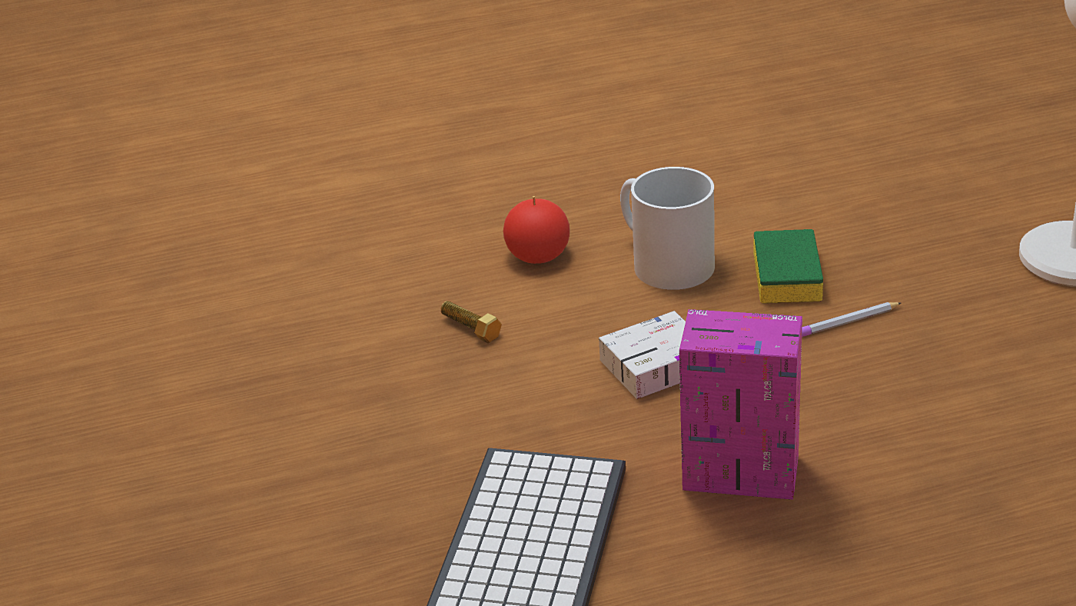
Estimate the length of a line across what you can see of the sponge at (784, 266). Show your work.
Physical size ~ 6.7 cm
Opposite edges: (756, 267), (820, 265)
Size in pixels = sqrt((820 - 756)**2 + (267 - 265)**2) = 64 px
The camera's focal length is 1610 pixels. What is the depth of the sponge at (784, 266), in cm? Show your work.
Distance = focal length * physical size / size in pixels = 1610 * 6.7 / 64 = 168.5 cm
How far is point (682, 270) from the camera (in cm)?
170.4
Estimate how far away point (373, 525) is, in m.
1.44
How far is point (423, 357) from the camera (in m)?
1.65
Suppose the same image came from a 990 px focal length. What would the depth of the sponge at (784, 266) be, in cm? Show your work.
Distance = focal length * physical size / size in pixels = 990 * 6.7 / 64 = 103.6 cm
